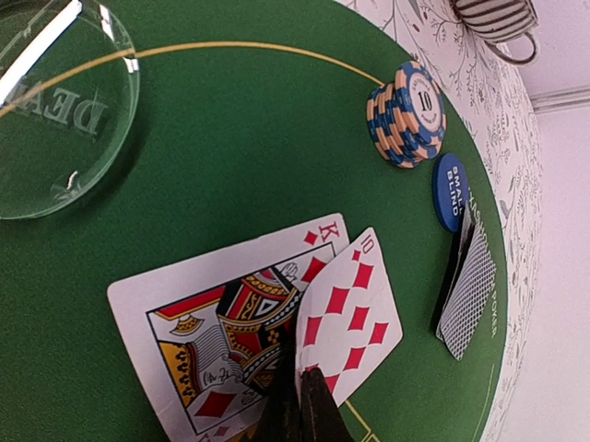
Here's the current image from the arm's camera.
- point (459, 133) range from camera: 19.5 centimetres
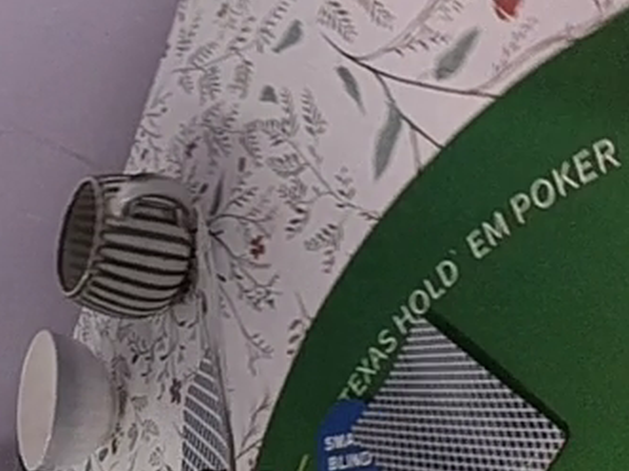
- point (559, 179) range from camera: 22.4 centimetres
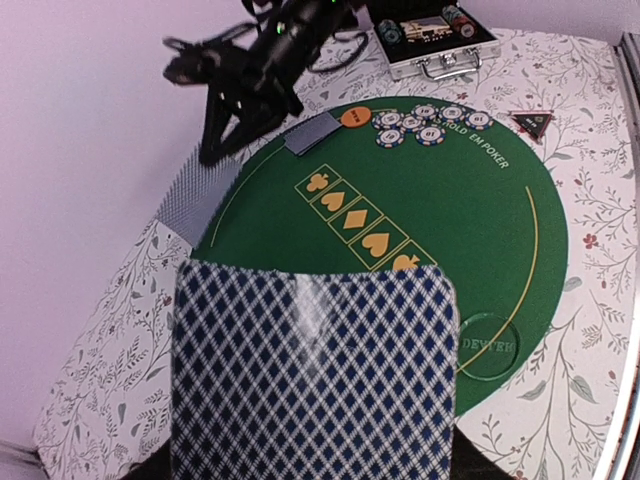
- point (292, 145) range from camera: 51.8 centimetres
